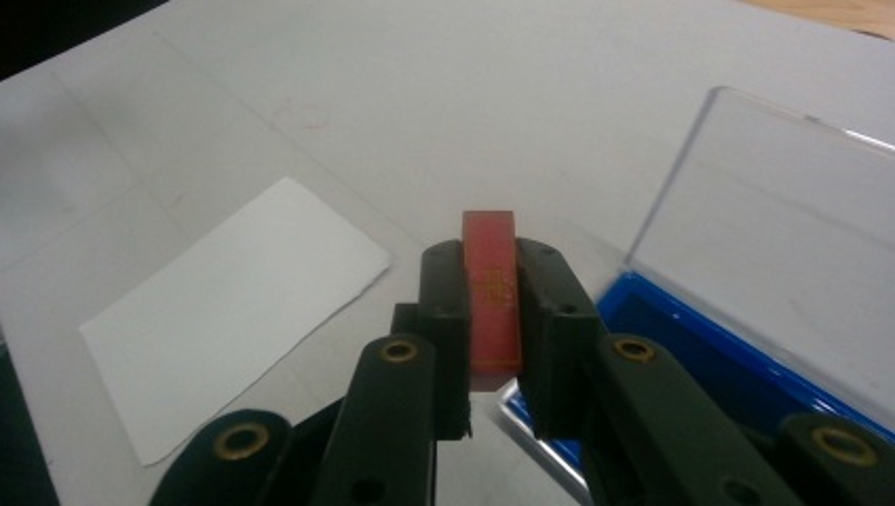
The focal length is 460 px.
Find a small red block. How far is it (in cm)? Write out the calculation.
Location: (490, 285)
Opposite edges: (487, 212), (497, 387)
Span in the image = √((497 − 487)² + (387 − 212)²) = 175 px
Actual span ≈ 3.8 cm
Depth = focal length × actual span ÷ span in the image = 460 × 3.8 ÷ 175 = 10.0 cm
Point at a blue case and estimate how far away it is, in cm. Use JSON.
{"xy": [729, 370], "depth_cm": 17.7}
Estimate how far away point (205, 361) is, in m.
0.229
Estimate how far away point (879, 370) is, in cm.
18.2
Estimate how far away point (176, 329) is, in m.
0.243
